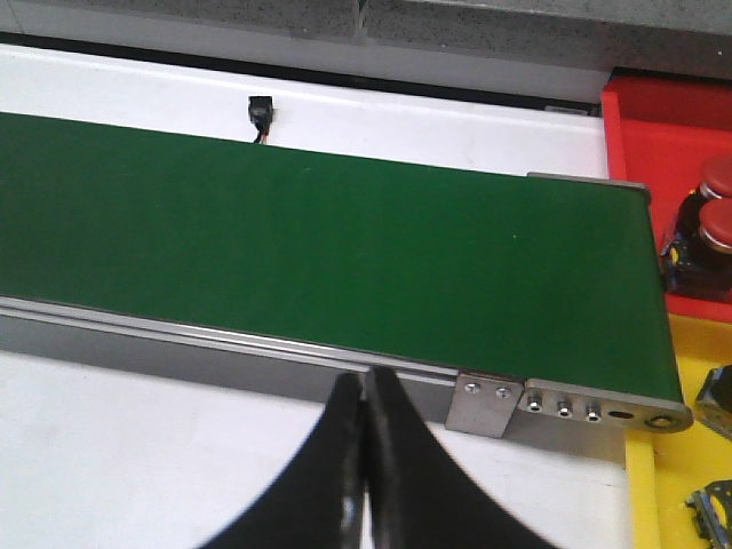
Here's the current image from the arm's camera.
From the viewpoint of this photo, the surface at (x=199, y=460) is 327 mm away.
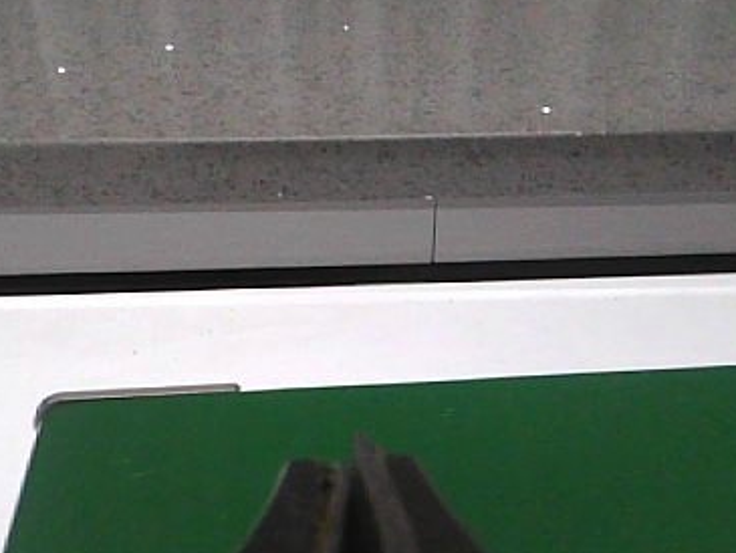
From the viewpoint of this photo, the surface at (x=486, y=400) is 391 mm away.
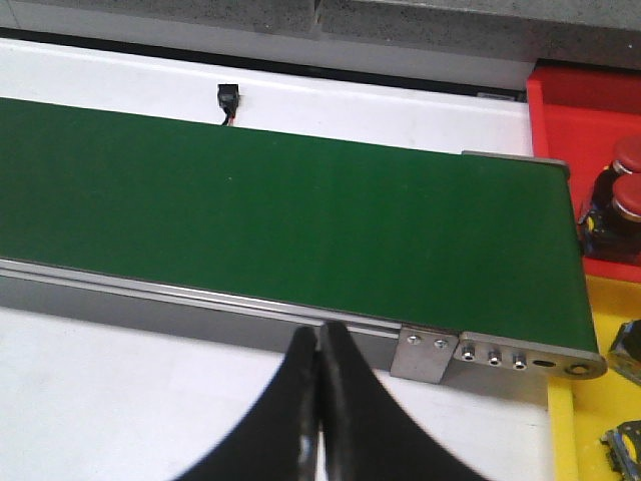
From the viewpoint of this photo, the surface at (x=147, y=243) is 321 mm away.
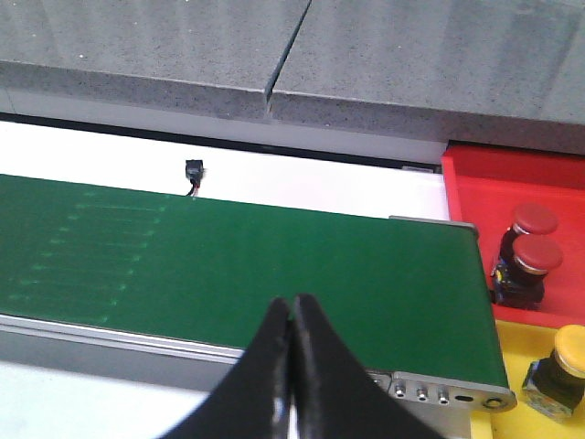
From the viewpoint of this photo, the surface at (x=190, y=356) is 320 mm away.
